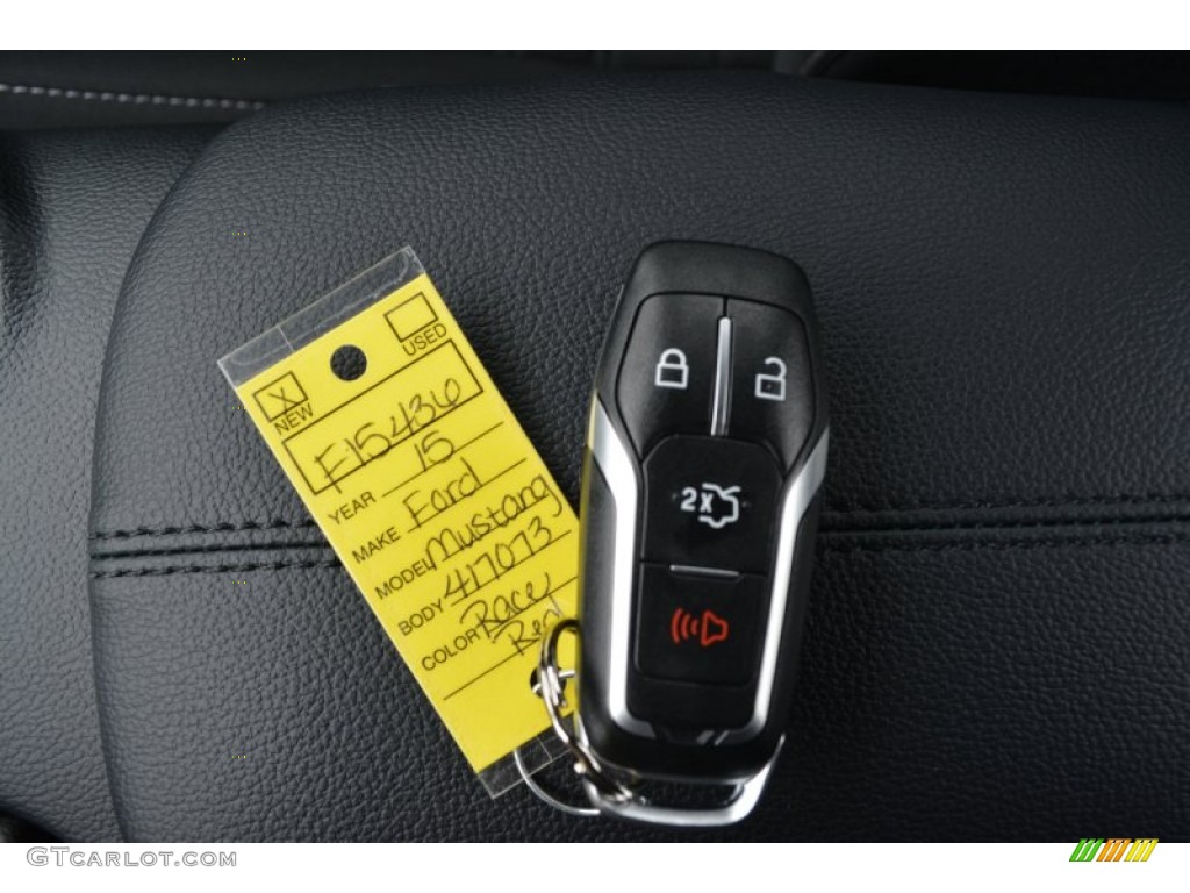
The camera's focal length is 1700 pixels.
Can you tell how much farther the camera is from the surface at (1053,324) than from the panic button at (699,627)? Reply in plain English.
The gap is 35 mm.
At what distance from the camera does the yellow paper dealer tag appear? Reply in plain English.
Maybe 261 mm.
How far back from the lens is the car remote key fob at (700,523)? Reply in plain English.
Estimated at 230 mm.
I'd like the distance from the camera to the metal key ring. Reply in plain English.
The depth is 252 mm.
Estimate depth: the surface at (495,701). Reply in plain English.
That's 259 mm.
Quick check: how far is the yellow paper dealer tag at (420,492) from the car remote key fob at (700,523)? Reply in plain English.
They're about 51 mm apart.
